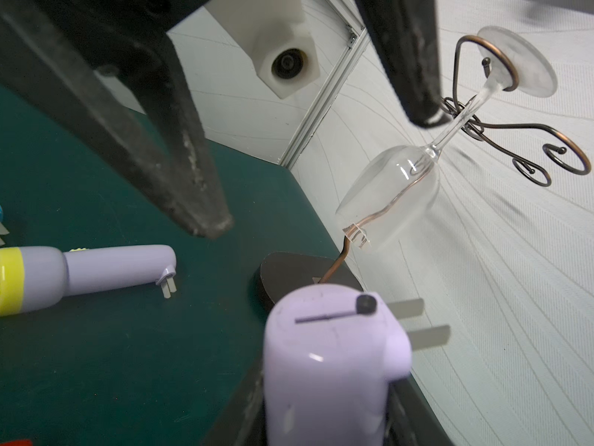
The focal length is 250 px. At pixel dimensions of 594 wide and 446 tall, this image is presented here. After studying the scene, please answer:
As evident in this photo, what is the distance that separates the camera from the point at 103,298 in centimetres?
25.3

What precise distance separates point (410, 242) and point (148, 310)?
0.42 m

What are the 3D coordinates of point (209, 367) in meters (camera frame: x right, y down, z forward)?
(-0.086, 0.135, 0.262)

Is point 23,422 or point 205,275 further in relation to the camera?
point 205,275

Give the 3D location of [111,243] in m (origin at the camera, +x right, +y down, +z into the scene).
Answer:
(-0.202, 0.020, 0.296)

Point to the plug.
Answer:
(431,338)

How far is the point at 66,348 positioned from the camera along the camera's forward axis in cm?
21.6

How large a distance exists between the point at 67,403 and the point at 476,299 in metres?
0.48

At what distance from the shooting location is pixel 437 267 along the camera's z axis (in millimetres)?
428

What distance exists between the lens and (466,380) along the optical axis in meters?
0.38

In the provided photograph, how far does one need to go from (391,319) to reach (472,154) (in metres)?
0.44

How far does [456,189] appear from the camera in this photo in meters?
0.41

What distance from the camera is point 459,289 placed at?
1.300 ft

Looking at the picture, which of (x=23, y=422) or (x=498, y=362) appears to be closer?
(x=23, y=422)

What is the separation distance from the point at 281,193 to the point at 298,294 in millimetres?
578

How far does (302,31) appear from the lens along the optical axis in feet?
0.32

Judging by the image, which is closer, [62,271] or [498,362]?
[62,271]

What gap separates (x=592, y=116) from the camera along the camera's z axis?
0.29 metres
